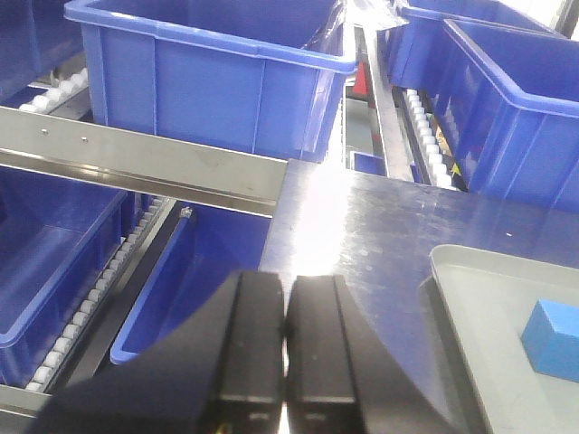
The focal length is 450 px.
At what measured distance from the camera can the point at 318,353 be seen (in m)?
0.083

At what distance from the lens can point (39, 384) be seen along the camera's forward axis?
0.918 meters

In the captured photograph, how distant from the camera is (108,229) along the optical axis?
1143 millimetres

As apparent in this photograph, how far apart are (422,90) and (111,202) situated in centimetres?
80.2

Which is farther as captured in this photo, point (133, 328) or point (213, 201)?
point (133, 328)

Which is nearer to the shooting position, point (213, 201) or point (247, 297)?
point (247, 297)

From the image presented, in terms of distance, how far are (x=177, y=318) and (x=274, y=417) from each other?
1.019 metres

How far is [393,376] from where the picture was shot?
7.7 centimetres

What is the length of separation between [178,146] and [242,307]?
1.743ft

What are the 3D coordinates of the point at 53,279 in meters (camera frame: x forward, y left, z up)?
(0.911, 0.458, -0.170)

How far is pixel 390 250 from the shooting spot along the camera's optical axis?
0.420 meters

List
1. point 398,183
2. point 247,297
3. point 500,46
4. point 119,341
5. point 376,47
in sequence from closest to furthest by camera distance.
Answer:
point 247,297 → point 398,183 → point 119,341 → point 500,46 → point 376,47

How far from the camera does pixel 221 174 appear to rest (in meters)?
0.628

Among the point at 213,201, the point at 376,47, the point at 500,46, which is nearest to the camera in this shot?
the point at 213,201

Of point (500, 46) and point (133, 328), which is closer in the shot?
point (133, 328)

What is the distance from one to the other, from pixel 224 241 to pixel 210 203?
0.554 metres

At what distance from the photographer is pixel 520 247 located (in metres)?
0.466

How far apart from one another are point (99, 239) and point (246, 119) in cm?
68.9

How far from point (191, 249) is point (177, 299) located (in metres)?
0.143

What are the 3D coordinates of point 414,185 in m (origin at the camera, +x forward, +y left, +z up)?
(0.565, -0.169, 0.013)

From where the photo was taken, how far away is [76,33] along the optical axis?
0.785 meters

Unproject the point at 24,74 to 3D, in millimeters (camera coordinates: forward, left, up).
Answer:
(685, 388, 184)

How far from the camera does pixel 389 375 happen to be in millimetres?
77
